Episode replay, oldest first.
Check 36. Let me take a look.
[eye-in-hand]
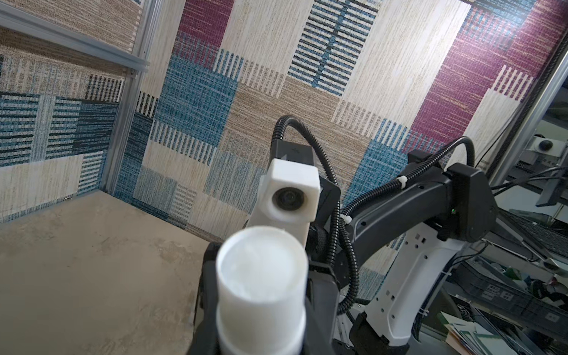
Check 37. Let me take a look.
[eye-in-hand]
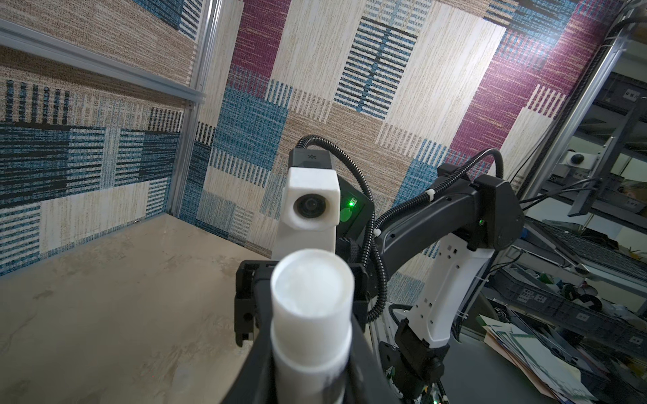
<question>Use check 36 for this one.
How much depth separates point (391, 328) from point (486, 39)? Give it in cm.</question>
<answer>22.6 cm</answer>
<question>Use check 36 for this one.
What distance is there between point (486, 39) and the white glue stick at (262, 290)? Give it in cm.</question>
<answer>85.6 cm</answer>
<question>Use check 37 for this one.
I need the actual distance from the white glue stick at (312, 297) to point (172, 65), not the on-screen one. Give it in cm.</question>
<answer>75.5 cm</answer>
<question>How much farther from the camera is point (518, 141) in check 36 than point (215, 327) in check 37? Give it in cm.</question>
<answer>23.5 cm</answer>
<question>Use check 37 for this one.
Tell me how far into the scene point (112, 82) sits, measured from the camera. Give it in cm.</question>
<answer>49.1 cm</answer>
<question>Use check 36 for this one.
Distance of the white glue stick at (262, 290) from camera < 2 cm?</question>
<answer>nope</answer>
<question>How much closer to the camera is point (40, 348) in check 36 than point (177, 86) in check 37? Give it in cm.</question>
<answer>26.4 cm</answer>
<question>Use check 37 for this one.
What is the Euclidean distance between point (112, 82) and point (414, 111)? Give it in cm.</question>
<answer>74.5 cm</answer>
